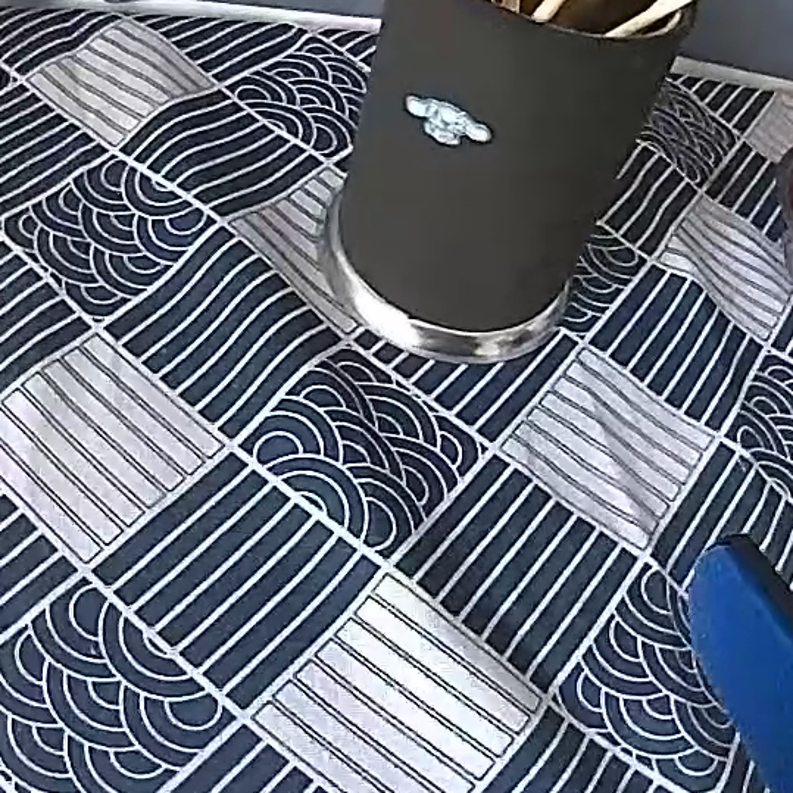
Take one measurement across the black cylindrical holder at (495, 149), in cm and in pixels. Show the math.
Physical size ≈ 9.9 cm
Opposite edges: (364, 97), (606, 203)
Size in pixels = √((606 - 364)² + (203 - 97)²) = 264 px
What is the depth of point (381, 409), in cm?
35.7
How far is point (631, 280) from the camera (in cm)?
42.2
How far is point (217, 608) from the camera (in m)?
0.297
